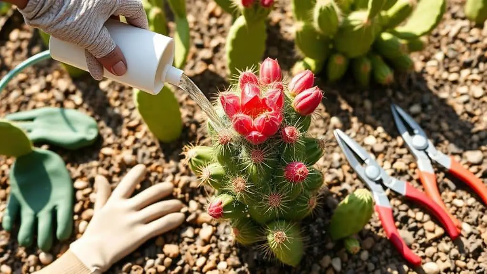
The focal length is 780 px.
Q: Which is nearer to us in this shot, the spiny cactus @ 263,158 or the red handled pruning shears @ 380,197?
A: The spiny cactus is closer.
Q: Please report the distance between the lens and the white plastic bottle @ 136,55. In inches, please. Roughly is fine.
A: It's 32 inches away.
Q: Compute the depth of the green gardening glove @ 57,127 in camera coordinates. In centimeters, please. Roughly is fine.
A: The camera is 111 centimeters from the green gardening glove @ 57,127.
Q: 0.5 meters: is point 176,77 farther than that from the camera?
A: Yes.
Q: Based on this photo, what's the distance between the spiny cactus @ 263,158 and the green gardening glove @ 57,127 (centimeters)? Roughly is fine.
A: About 38 centimeters apart.
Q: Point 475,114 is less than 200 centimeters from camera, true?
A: Yes.
